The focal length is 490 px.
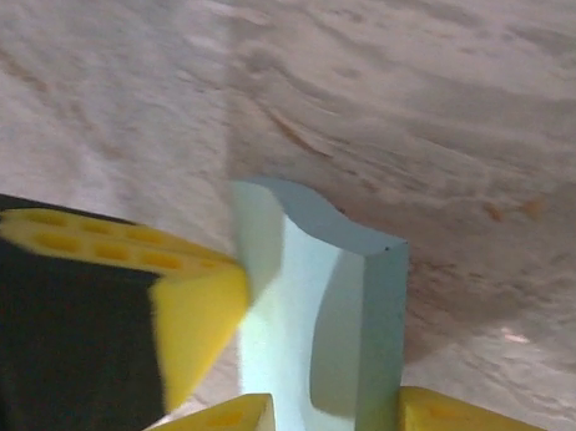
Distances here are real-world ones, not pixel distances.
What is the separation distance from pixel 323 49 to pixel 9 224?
8.5cm

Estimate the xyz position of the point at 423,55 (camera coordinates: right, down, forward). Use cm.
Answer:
(3.0, -3.5, 10.5)

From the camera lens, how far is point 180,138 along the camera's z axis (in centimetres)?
16.4

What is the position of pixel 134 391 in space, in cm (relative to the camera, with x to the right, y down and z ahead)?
(-3.5, 4.1, 11.4)

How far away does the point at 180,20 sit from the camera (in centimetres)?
15.2

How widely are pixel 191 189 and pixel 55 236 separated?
0.055 m

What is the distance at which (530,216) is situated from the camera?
9.7cm

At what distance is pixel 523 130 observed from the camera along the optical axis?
0.094m

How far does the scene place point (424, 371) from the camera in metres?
0.122

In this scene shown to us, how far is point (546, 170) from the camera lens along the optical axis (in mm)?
93

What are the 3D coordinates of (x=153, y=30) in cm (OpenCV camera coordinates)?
(-4.2, -5.9, 16.0)

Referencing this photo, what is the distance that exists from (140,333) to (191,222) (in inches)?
2.42

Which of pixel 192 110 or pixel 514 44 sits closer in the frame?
pixel 514 44

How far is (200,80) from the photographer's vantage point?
0.498 ft

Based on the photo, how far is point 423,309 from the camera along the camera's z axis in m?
0.118

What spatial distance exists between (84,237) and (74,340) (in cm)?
2.9

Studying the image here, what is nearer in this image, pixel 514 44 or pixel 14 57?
pixel 514 44

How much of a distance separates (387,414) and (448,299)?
0.034 metres

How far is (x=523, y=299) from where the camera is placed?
101mm

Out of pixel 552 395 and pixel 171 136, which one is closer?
pixel 552 395

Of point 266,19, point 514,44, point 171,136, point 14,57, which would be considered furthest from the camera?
point 14,57

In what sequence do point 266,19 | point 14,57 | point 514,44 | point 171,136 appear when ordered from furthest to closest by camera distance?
point 14,57, point 171,136, point 266,19, point 514,44
